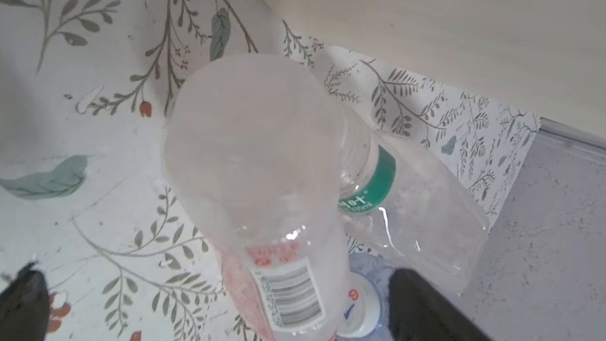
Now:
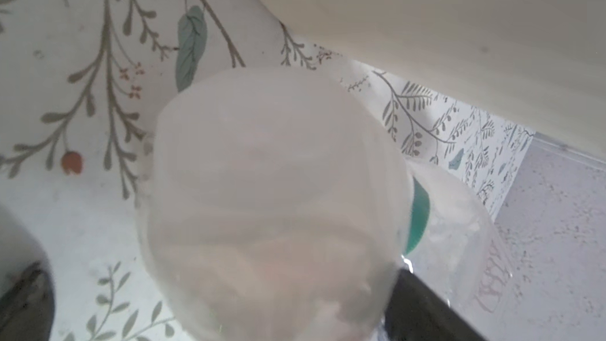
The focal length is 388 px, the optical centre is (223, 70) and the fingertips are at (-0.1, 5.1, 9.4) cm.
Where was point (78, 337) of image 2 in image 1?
[145, 235]
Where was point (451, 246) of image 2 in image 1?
[417, 200]
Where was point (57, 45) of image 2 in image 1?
[140, 32]
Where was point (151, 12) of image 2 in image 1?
[194, 12]
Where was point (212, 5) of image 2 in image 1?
[234, 7]
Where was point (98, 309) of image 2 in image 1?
[158, 217]
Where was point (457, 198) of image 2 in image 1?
[426, 162]
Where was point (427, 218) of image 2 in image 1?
[393, 175]
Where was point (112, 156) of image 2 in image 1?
[169, 107]
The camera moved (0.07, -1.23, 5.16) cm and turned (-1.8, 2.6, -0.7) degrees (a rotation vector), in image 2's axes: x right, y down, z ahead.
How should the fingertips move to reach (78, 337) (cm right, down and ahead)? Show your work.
Same point in image 1: (145, 235)
Lens distortion: small
With the camera's turn undone = (145, 235) rotated by (1.8, -2.6, 0.7) degrees = (126, 221)
Shift in y = 221 - 337 = -116 px
Pixels from centre = 221 - 70 = 151 px
Depth = (focal length * move down - pixels from centre * move ahead) / shift = (388 * (-1.23) - 151 * 5.16) / (-116) = (-477.24 - 779.16) / (-116) = -1256.4 / (-116) = 10.8 cm
Right of the camera: about -4.1 cm
Down from the camera: about 7.0 cm
From the fingertips = (right, down, depth) - fingertips = (-4.1, 7.0, 10.8) - (-0.1, 5.1, 9.4) = (-4.0, 1.9, 1.4) cm
Between the fingers? no
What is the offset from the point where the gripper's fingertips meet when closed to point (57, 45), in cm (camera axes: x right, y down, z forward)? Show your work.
Same point in image 1: (140, 32)
Lens distortion: small
With the camera's turn undone = (140, 32) rotated by (1.8, -2.6, 0.7) degrees = (122, 18)
Shift in x = 122 - 57 = 65 px
Pixels from centre = 122 - 223 = -101 px
Depth = (focal length * move right - pixels from centre * move ahead) / shift = (388 * 0.07 - (-101) * 5.16) / 65 = (27.16 - (-521.16)) / 65 = 548.32 / 65 = 8.4 cm
Right of the camera = (x - centre x) * depth / focal length = (57 - 223) * 8.4 / 388 = -3.6 cm
Down from the camera = (y - centre y) * depth / focal length = (45 - 70) * 8.4 / 388 = -0.5 cm
From the fingertips = (right, down, depth) - fingertips = (-3.6, -0.5, 8.4) - (-0.1, 5.1, 9.4) = (-3.5, -5.6, -1.0) cm
Between the fingers? no
